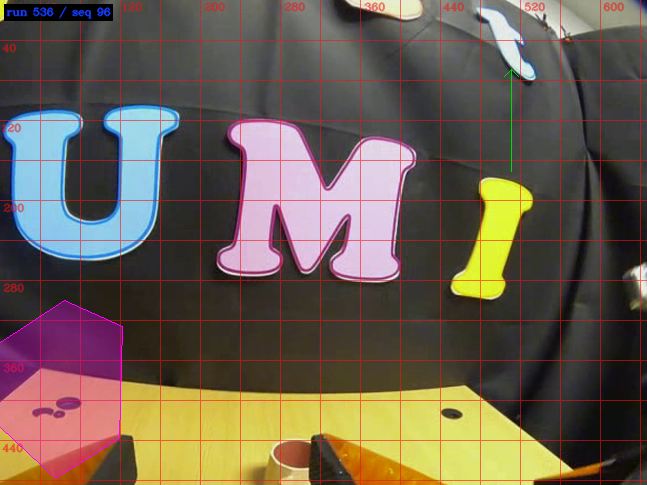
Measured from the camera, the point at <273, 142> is 24 inches away.
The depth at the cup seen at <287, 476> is 14 inches.
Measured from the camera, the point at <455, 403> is 30 inches away.
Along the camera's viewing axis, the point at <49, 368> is 22 inches out.
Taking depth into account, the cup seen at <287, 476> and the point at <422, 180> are 25 inches apart.
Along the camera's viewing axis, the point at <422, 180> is 28 inches out.
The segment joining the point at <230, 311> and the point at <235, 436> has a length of 10 inches.
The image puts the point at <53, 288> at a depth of 21 inches.
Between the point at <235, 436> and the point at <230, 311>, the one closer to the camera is the point at <235, 436>.
